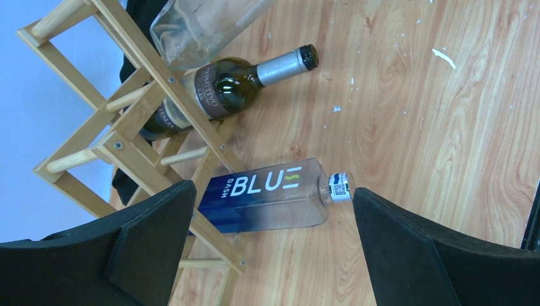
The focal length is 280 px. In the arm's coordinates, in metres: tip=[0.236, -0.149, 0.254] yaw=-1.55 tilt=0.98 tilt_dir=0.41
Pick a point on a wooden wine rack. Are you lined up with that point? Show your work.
Wooden wine rack: pixel (122, 149)
Spot straight below the gripper: (367, 172)
Gap right in the image ≈ -0.159 m
Gap up in the image ≈ 0.022 m
Image right, in the arm's axes = (cos(yaw), sin(yaw)) = (cos(-1.55), sin(-1.55)) = (0.021, -1.000)
Image up, in the arm's axes = (-sin(yaw), cos(yaw)) = (1.000, 0.021)
Move = gap right * image right + gap up * image up = -0.159 * (0.021, -1.000) + 0.022 * (1.000, 0.021) = (0.019, 0.159) m
Goal = tip + move = (0.236, -0.149) + (0.019, 0.159) = (0.255, 0.010) m
Length of the move = sqrt(0.019^2 + 0.159^2) = 0.160 m
Lined up (within 0.02 m)? 0.160 >= 0.02, so no
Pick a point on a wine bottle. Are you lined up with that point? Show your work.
Wine bottle: pixel (223, 86)
Spot straight below the gripper: (367, 172)
Gap right in the image ≈ -0.147 m
Gap up in the image ≈ 0.102 m
Image right, in the arm's axes = (cos(yaw), sin(yaw)) = (cos(-1.55), sin(-1.55)) = (0.021, -1.000)
Image up, in the arm's axes = (-sin(yaw), cos(yaw)) = (1.000, 0.021)
Move = gap right * image right + gap up * image up = -0.147 * (0.021, -1.000) + 0.102 * (1.000, 0.021) = (0.099, 0.149) m
Goal = tip + move = (0.236, -0.149) + (0.099, 0.149) = (0.335, 0.000) m
Length of the move = sqrt(0.099^2 + 0.149^2) = 0.179 m
Lined up (within 0.02 m)? 0.179 >= 0.02, so no
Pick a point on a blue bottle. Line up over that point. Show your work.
Blue bottle: pixel (278, 197)
Spot straight below the gripper: (367, 172)
Gap right in the image ≈ -0.072 m
Gap up in the image ≈ -0.026 m
Image right, in the arm's axes = (cos(yaw), sin(yaw)) = (cos(-1.55), sin(-1.55)) = (0.021, -1.000)
Image up, in the arm's axes = (-sin(yaw), cos(yaw)) = (1.000, 0.021)
Move = gap right * image right + gap up * image up = -0.072 * (0.021, -1.000) + (-0.026) * (1.000, 0.021) = (-0.028, 0.071) m
Goal = tip + move = (0.236, -0.149) + (-0.028, 0.071) = (0.208, -0.078) m
Length of the move = sqrt((-0.028)^2 + 0.071^2) = 0.076 m
Lined up before moving (within 0.02 m)? 0.076 >= 0.02, so no
